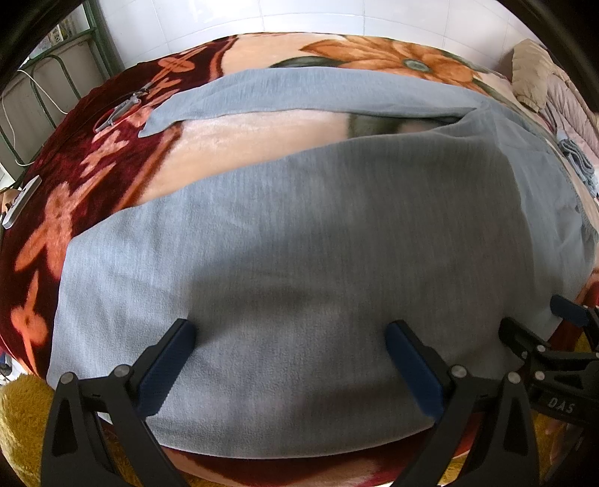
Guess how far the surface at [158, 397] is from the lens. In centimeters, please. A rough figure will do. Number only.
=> 6
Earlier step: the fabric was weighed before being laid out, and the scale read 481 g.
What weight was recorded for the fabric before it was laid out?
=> The recorded weight was 481 g.
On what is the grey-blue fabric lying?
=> On a floral blanket.
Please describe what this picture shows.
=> The picture shows a piece of grey-blue fabric spread over a floral blanket, with black gripper jaws with blue pads visible in the foreground.
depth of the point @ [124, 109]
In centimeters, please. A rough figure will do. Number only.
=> 29
